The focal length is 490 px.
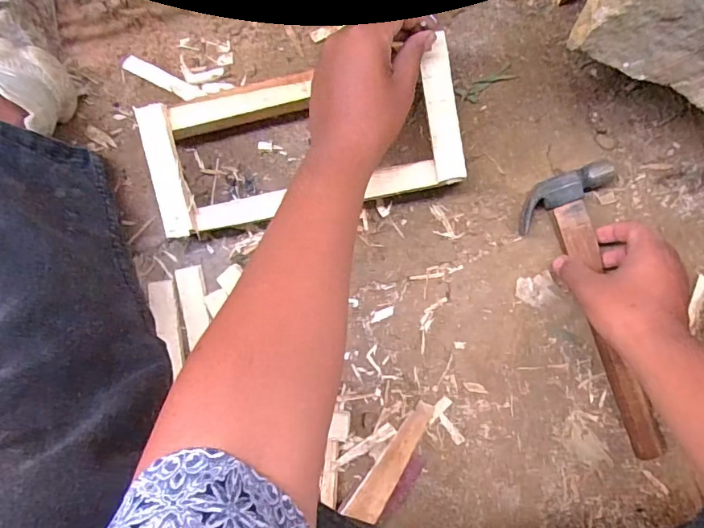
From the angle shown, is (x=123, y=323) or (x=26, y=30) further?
(x=26, y=30)

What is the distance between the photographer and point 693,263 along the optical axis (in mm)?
473

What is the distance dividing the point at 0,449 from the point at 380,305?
1.106 feet

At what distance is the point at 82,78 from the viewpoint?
0.527m

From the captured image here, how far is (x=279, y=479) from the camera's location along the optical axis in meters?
0.228

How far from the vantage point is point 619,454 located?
482mm

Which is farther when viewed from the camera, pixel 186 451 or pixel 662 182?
pixel 662 182

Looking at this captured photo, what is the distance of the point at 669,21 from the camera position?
1.133 ft

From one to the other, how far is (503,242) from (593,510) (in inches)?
11.25

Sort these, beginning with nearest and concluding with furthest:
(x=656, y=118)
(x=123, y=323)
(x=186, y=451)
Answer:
(x=186, y=451) → (x=123, y=323) → (x=656, y=118)

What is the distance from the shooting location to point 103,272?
40.1 centimetres

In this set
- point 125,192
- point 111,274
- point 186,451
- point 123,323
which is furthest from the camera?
point 125,192

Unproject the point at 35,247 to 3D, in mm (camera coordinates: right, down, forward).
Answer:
(-225, -12, 349)

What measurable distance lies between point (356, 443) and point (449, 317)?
0.530ft

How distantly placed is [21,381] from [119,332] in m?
0.091

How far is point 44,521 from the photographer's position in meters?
0.211

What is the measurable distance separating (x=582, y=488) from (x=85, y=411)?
1.518 feet

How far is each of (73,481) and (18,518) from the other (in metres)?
0.026

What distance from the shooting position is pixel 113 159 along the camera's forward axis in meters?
0.524

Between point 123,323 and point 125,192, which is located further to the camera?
point 125,192

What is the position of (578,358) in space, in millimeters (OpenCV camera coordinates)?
(225, 94, 484)

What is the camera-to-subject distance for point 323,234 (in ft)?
1.019

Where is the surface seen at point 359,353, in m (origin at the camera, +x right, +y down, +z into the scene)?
(0.007, 0.093, 0.505)
